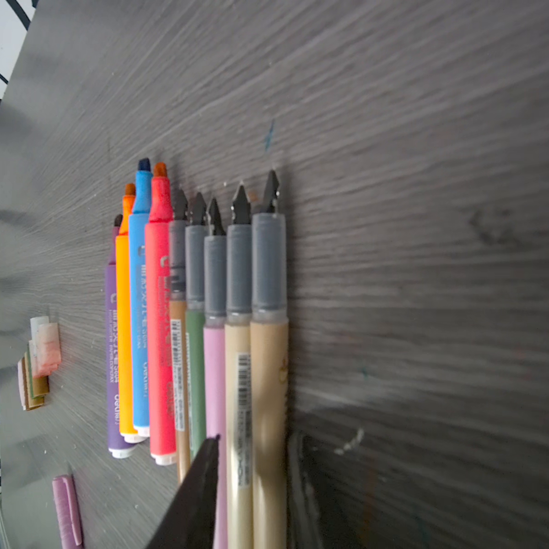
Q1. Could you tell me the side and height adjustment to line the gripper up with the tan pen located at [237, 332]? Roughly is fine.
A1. Slide 0 inches left and 1 inch up.

